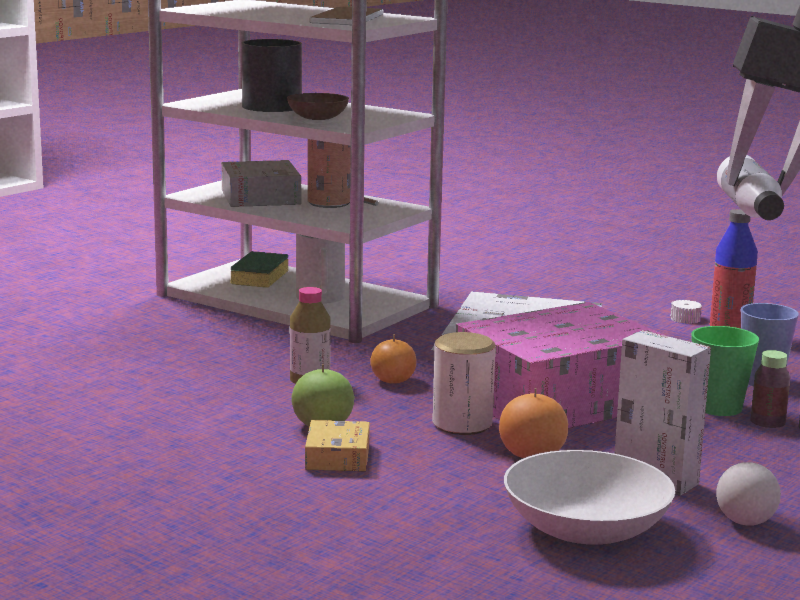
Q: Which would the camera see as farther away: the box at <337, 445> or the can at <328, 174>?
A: The can.
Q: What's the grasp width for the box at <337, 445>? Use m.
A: 0.07m.
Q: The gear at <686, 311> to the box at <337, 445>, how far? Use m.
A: 0.76m.
